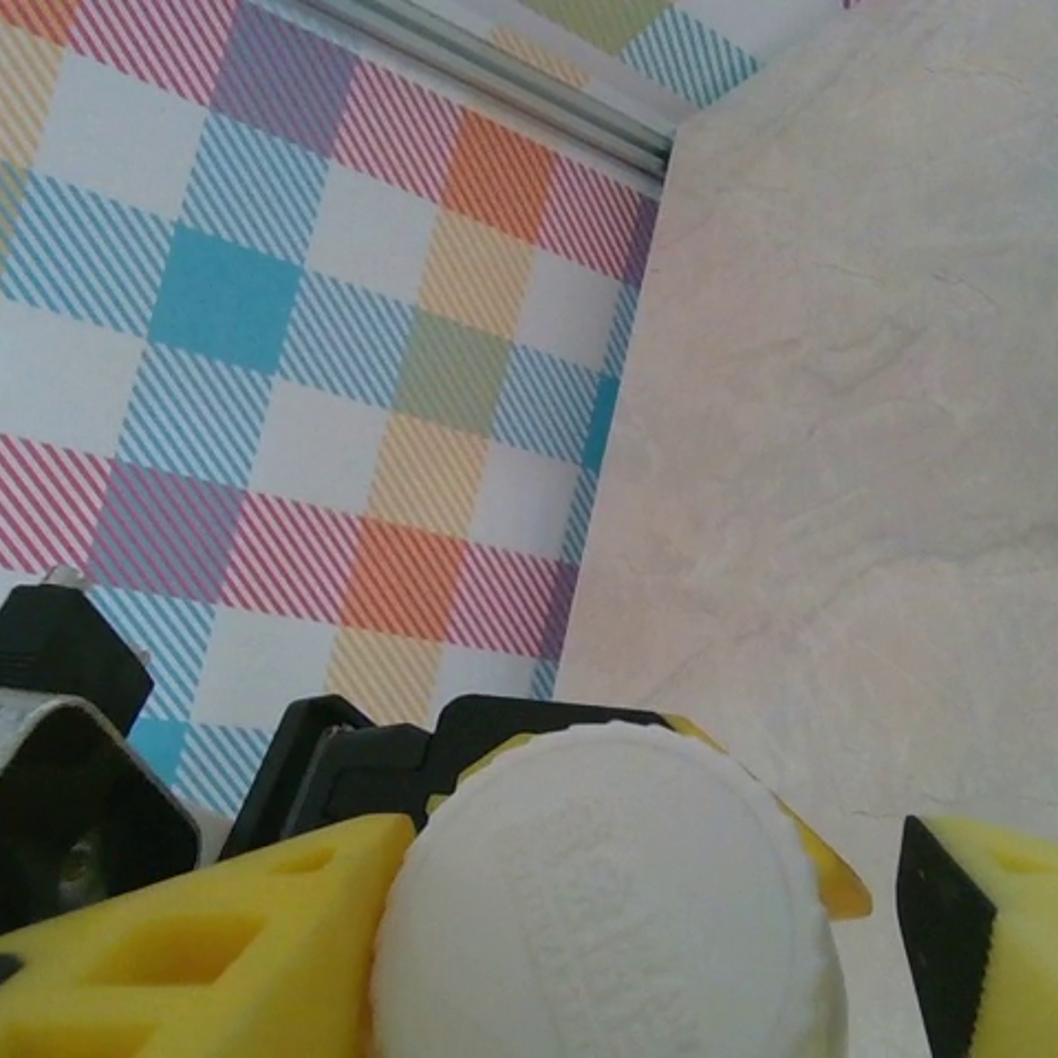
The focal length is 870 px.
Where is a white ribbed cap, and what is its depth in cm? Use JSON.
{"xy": [607, 898], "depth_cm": 7.8}
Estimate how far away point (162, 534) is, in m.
0.62
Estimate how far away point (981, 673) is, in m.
0.36
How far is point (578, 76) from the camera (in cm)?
71.5
